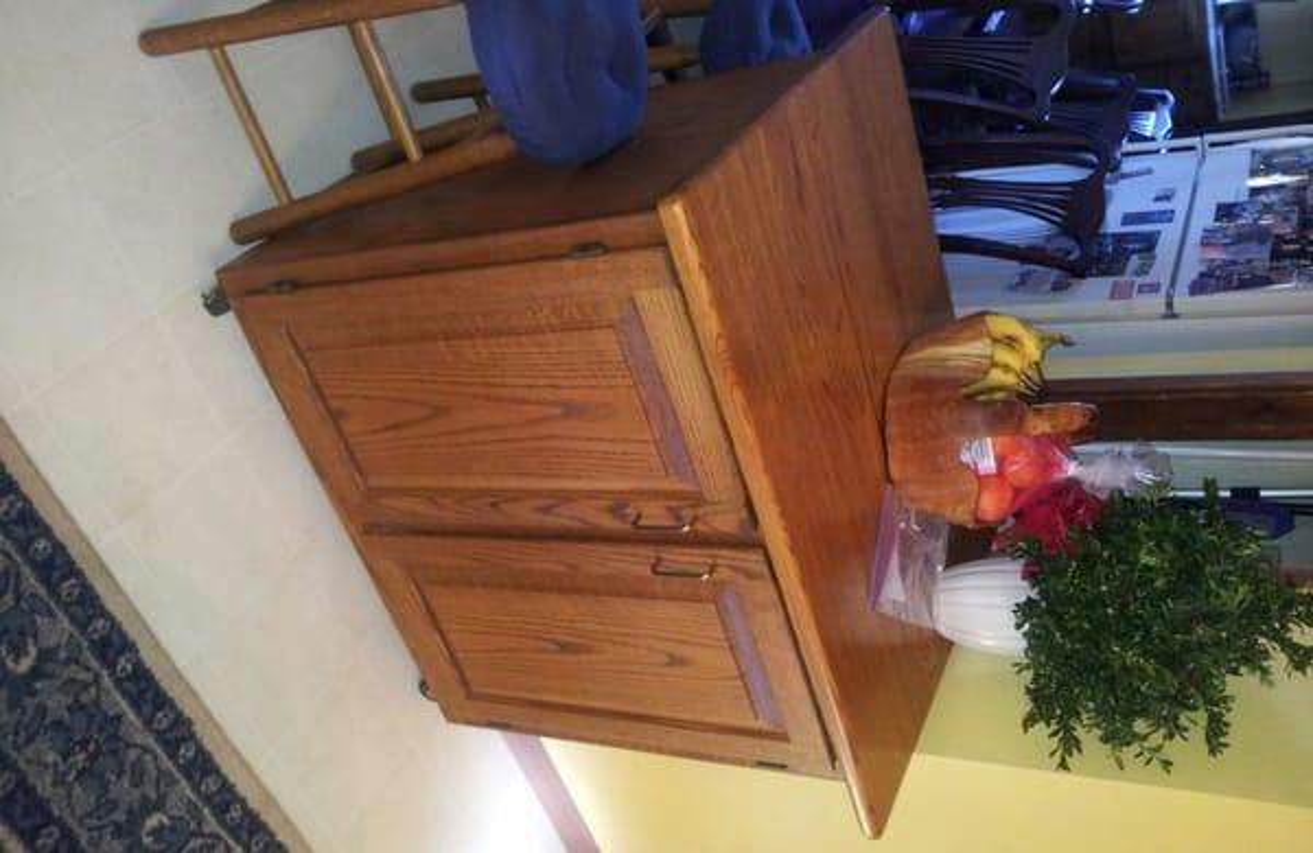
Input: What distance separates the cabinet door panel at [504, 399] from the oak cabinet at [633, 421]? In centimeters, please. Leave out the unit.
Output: 23
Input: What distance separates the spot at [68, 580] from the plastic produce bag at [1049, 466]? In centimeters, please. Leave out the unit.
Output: 163
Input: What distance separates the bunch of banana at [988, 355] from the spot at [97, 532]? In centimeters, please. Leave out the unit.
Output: 153
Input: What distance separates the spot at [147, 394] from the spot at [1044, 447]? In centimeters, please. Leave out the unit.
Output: 153
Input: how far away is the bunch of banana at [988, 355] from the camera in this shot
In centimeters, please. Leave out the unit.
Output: 253
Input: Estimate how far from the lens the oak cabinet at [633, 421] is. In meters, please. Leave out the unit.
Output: 2.30
